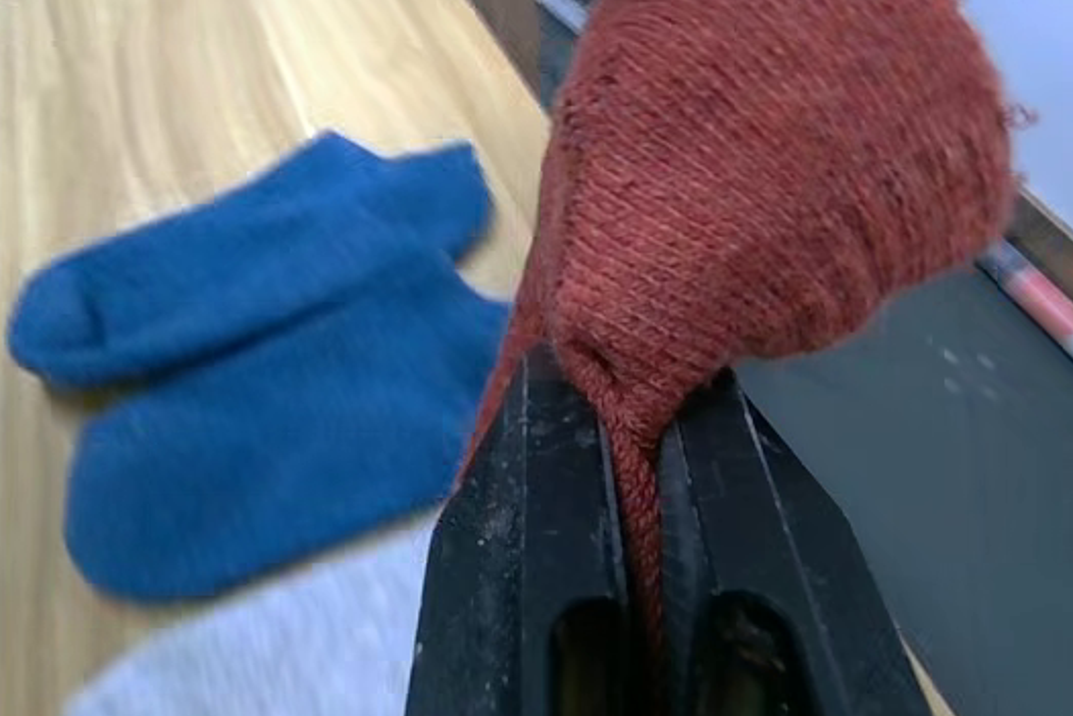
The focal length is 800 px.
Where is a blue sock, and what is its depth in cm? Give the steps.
Pixel: (158, 298)
Opposite edges: (10, 350), (475, 160)
Apparent size = √((475 - 10)² + (350 - 160)²) = 502 px
Real size ≈ 17.9 cm
Distance = focal length · real size / apparent size = 800 · 17.9 / 502 = 28.5 cm
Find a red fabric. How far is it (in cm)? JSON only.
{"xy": [778, 151], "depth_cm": 6.9}
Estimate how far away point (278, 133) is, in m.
0.363
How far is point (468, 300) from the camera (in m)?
0.290
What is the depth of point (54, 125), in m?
0.375
